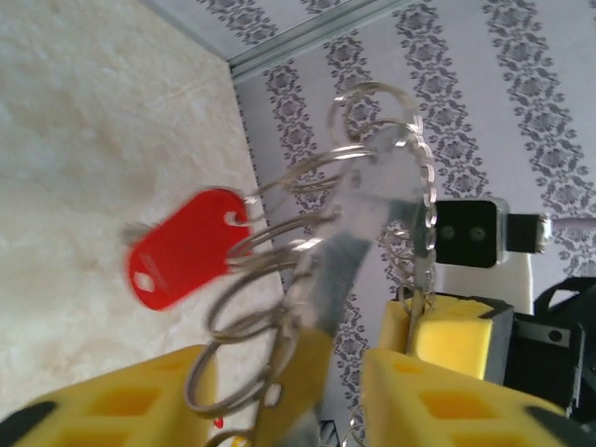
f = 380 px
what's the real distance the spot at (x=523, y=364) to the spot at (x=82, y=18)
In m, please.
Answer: 0.496 m
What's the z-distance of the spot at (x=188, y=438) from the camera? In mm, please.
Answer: 69 mm
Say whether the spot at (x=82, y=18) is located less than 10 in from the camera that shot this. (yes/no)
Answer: No
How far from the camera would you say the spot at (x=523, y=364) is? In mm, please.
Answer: 205 mm
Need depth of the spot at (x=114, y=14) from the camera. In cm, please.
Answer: 45.2 cm
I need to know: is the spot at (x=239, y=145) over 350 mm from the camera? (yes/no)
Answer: Yes
